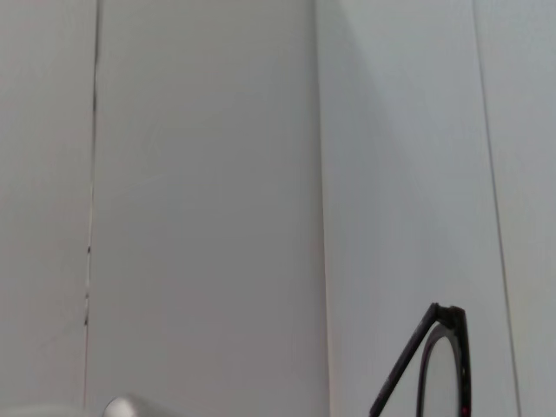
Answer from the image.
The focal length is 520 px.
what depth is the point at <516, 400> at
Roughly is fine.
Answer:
519 mm
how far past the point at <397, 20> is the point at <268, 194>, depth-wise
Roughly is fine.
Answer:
140 mm
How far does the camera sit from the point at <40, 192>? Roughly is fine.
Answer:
724 mm
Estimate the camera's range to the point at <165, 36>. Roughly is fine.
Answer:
812 mm
